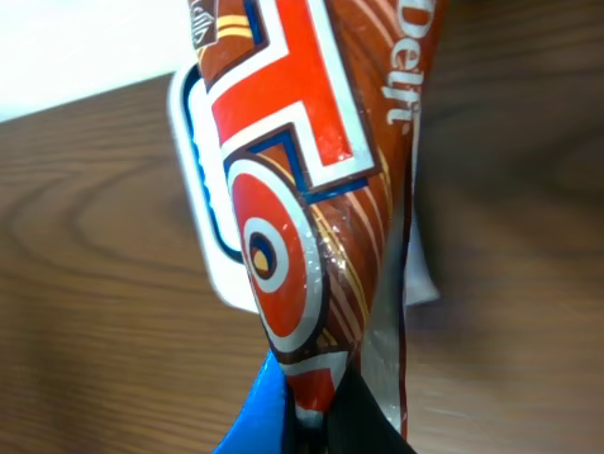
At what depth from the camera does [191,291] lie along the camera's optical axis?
256mm

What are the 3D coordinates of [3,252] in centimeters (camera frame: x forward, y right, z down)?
(34.1, -25.2, 2.2)

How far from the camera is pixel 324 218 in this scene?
6.6 cm

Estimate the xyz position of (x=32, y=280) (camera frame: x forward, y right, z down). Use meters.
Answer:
(0.320, -0.212, 0.042)

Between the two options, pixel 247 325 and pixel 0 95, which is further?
pixel 0 95

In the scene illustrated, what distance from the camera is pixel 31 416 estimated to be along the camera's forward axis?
29.7cm

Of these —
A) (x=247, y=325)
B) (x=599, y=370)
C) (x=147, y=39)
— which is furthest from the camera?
(x=147, y=39)

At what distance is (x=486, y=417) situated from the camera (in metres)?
0.180

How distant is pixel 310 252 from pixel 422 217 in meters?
0.151

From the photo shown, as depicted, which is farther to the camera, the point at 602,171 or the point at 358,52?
the point at 602,171

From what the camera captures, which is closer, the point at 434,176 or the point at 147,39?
the point at 434,176

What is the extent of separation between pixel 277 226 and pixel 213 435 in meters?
0.209

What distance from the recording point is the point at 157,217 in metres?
0.277

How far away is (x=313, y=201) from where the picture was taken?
6.6cm

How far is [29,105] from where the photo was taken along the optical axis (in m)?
0.346

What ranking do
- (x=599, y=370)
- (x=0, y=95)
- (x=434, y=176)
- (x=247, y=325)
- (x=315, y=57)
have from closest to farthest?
(x=315, y=57) → (x=599, y=370) → (x=434, y=176) → (x=247, y=325) → (x=0, y=95)

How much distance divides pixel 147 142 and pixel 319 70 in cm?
25.8

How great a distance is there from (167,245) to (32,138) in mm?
187

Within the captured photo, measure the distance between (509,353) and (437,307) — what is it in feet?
0.116

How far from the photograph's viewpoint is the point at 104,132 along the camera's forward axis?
31.2 cm

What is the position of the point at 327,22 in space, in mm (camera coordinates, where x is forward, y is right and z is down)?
(63, 4, -32)

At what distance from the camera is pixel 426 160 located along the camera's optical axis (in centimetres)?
20.9

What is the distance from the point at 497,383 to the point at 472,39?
16.7cm
